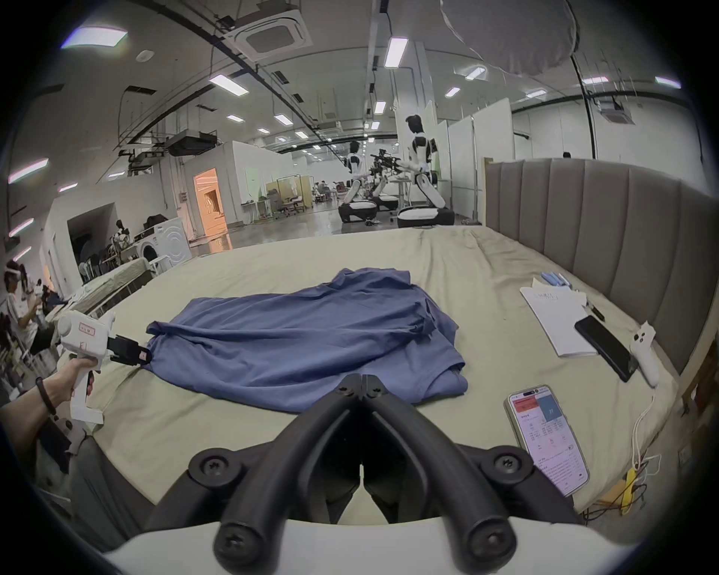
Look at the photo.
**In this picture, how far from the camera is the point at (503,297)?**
Its depth is about 392 millimeters.

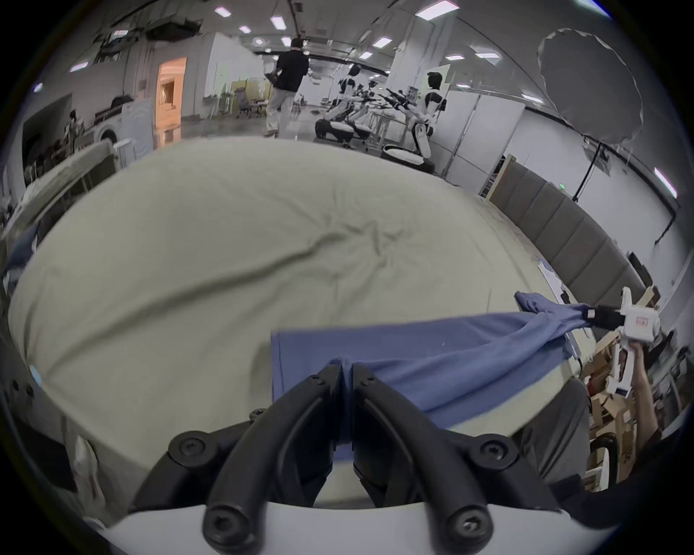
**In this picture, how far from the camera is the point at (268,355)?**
Its depth is about 177 millimeters.

